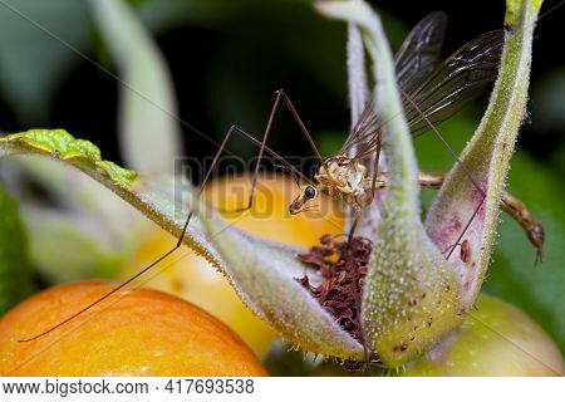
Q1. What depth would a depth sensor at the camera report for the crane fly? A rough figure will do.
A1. About 11cm from the camera.

